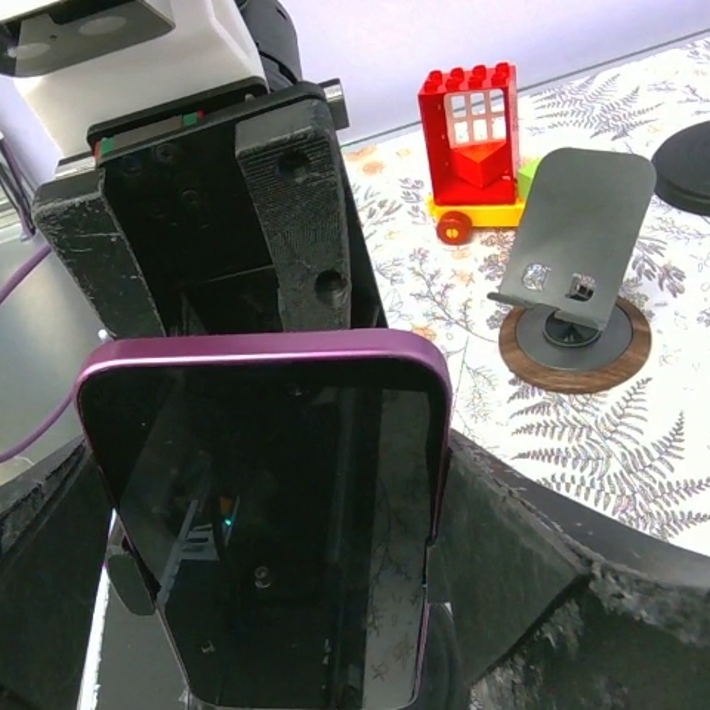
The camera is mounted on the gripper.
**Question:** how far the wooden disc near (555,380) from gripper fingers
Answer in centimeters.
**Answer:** 31.6

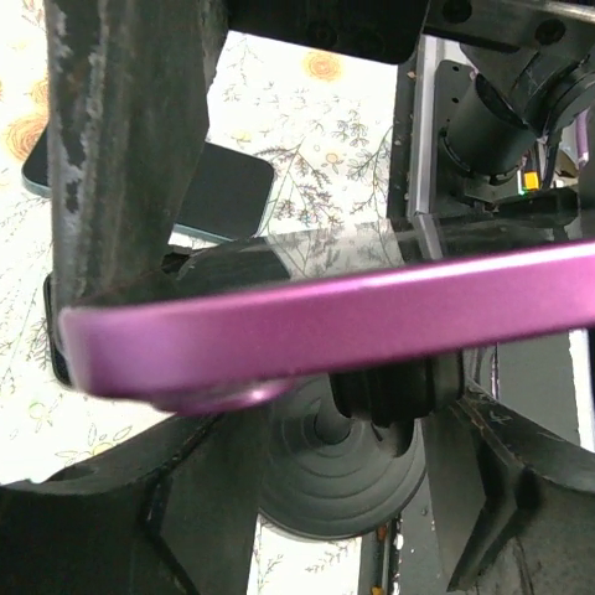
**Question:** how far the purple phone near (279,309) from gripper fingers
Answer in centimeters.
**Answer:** 11.0

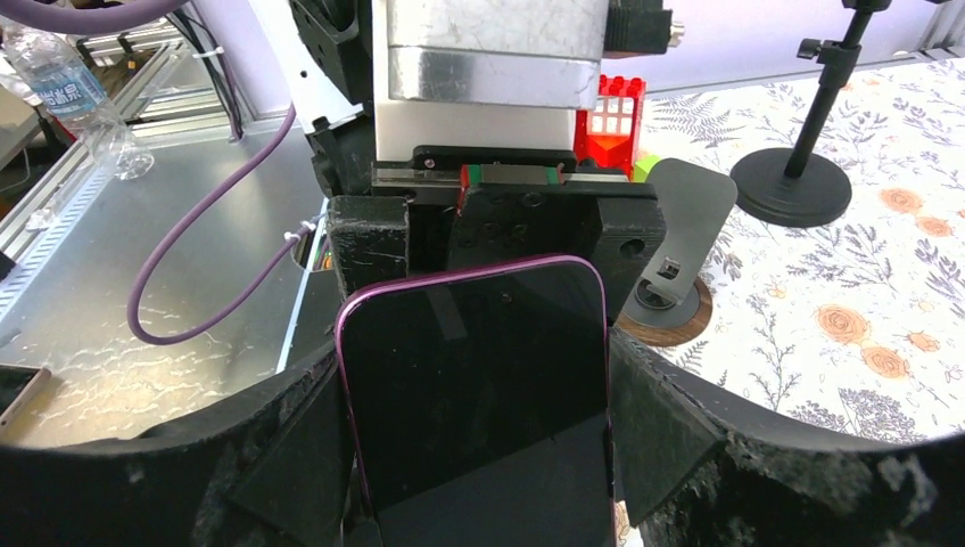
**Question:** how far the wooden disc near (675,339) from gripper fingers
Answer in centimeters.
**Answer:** 30.1

